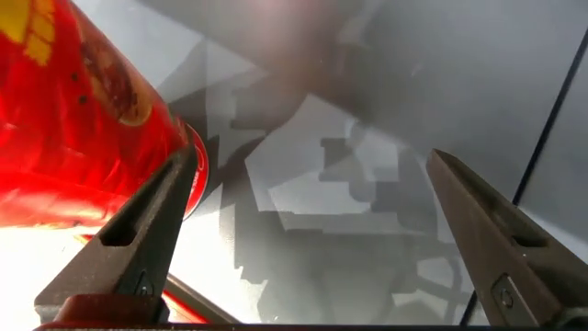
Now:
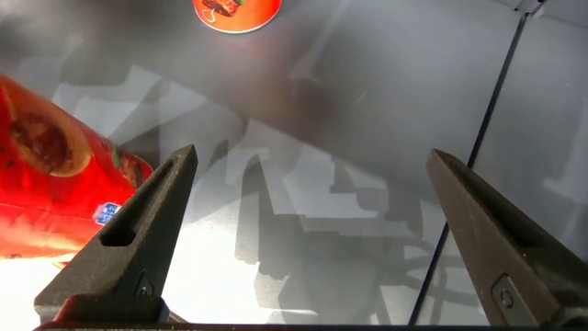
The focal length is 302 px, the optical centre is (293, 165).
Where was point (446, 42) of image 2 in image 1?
[518, 14]
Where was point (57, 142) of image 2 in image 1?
[123, 82]
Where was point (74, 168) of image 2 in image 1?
[139, 117]
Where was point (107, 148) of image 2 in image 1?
[162, 101]
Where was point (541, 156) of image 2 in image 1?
out of view
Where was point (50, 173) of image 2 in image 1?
[119, 118]
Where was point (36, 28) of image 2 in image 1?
out of view
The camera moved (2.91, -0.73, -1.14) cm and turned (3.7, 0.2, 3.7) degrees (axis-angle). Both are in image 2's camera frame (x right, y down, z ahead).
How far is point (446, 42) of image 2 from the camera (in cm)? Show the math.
In image 1: (518, 14)
Lens distortion: small
With the camera's turn undone = (518, 14) rotated by (-3.7, -0.2, -3.7) degrees = (500, 24)
Shift in x = 500 - 446 = 54 px
Pixels from centre = 500 - 293 = 207 px
Depth = (focal length × move right - pixels from centre × move ahead) / shift = (302 × 2.91 - 207 × (-1.14)) / 54 = (878.82 - (-235.98)) / 54 = 1114.8 / 54 = 20.6 cm
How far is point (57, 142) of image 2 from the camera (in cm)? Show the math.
In image 1: (123, 82)
Lens distortion: small
With the camera's turn undone = (123, 82) rotated by (-3.7, -0.2, -3.7) degrees = (120, 113)
Shift in x = 120 - 57 = 63 px
Pixels from centre = 120 - 293 = -173 px
Depth = (focal length × move right - pixels from centre × move ahead) / shift = (302 × 2.91 - (-173) × (-1.14)) / 63 = (878.82 - 197.22) / 63 = 681.6 / 63 = 10.8 cm
